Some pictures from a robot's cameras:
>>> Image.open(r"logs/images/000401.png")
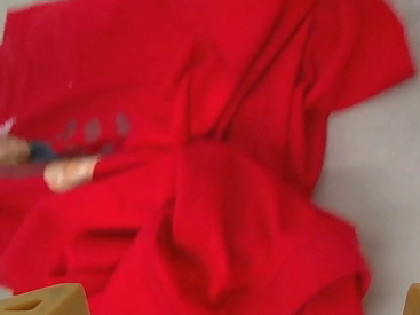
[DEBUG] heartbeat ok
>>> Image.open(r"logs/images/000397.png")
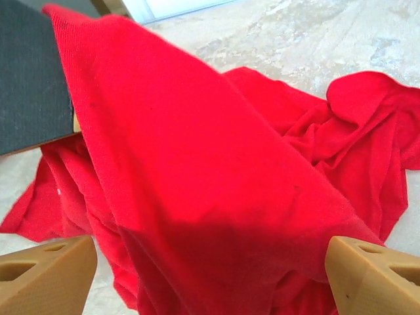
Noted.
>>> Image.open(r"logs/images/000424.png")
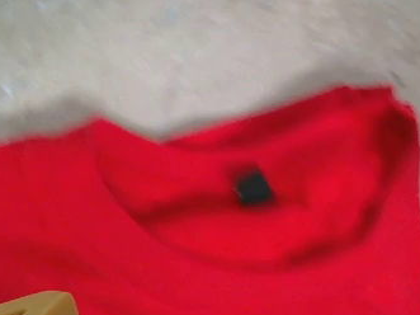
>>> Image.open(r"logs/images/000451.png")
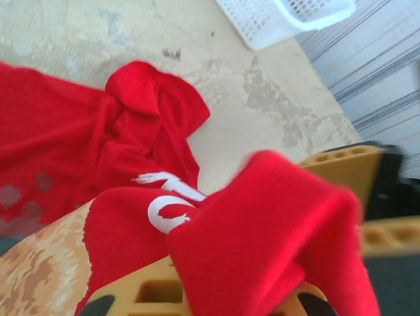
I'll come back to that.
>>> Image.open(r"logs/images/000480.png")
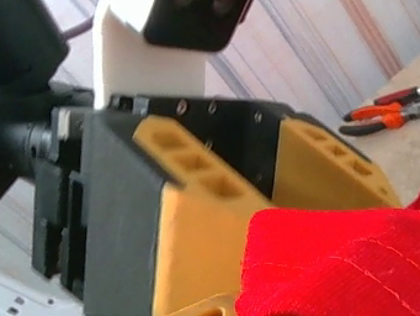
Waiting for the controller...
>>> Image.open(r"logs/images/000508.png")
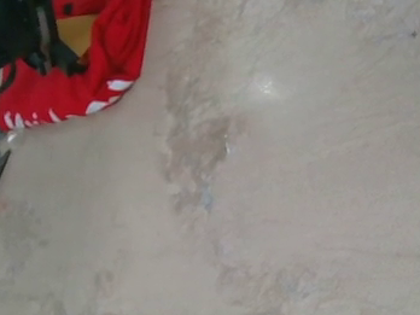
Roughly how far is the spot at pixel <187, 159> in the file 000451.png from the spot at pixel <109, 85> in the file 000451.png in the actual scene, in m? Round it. Just about 0.12m.
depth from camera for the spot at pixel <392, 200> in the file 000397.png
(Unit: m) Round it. The depth is 0.22m.
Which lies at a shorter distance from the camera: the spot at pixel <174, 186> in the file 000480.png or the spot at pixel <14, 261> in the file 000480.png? The nearer one is the spot at pixel <174, 186> in the file 000480.png.
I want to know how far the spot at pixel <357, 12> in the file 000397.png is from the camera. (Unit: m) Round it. Depth: 0.38m.
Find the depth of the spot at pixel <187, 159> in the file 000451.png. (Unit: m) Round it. It's 0.33m away.
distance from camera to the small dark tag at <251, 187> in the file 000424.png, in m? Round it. The camera is 0.22m from the small dark tag at <251, 187> in the file 000424.png.
